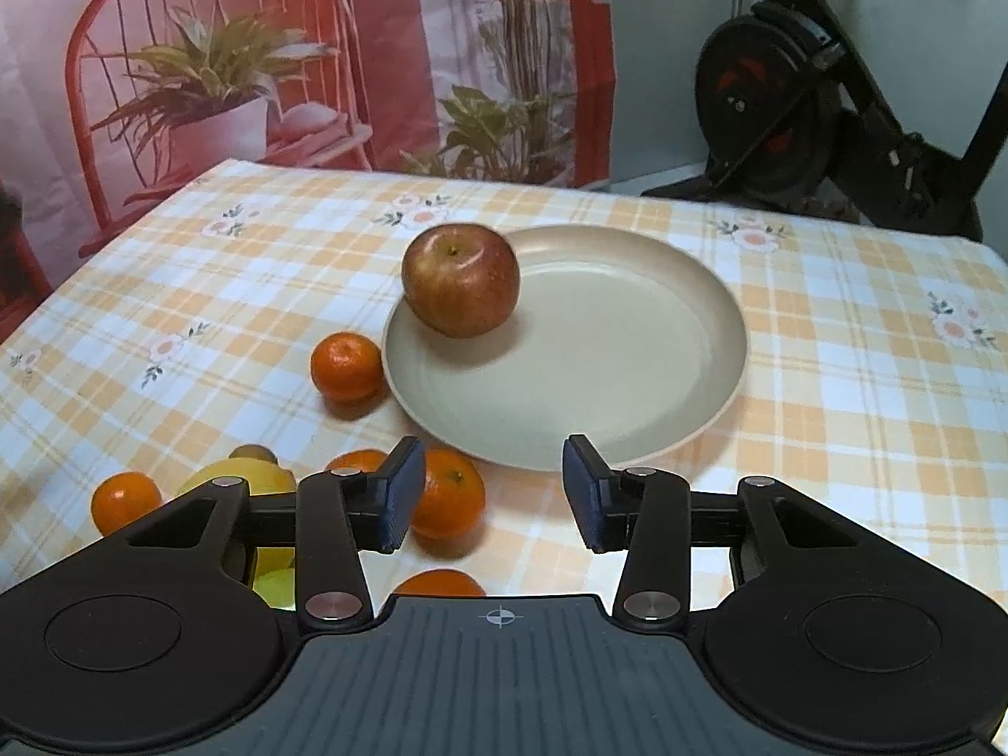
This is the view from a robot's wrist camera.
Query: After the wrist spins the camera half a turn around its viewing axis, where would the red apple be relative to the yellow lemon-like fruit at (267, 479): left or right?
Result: left
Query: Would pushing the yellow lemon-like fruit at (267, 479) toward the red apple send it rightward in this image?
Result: yes
